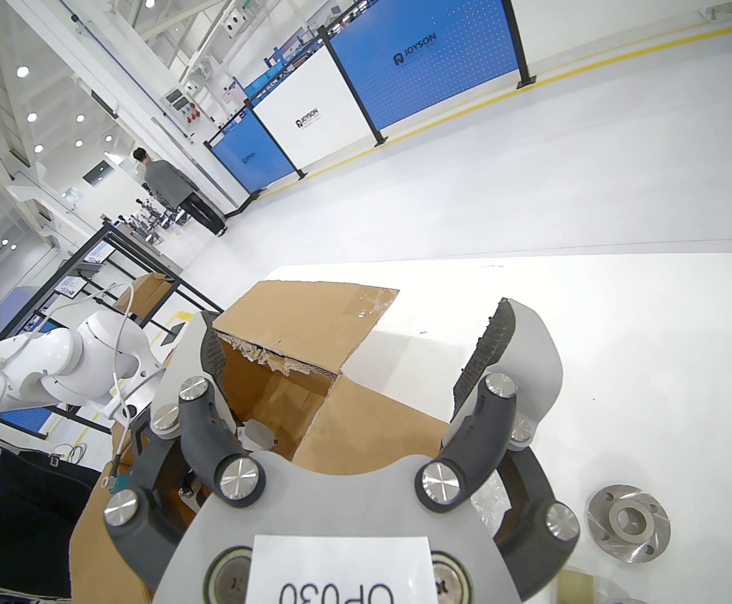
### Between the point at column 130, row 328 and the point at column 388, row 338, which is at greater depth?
The point at column 388, row 338 is further.

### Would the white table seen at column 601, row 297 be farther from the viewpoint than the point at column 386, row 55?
no

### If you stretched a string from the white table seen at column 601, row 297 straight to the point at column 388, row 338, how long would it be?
I'd say 11.5 in.

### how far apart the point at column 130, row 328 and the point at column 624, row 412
Looks like 21.3 in.

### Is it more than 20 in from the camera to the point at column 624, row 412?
no

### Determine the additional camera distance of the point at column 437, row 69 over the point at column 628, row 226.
It's 49.7 in farther away.

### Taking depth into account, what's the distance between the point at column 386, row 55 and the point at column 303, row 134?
About 55.7 in.

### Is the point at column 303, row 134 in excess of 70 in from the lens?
yes

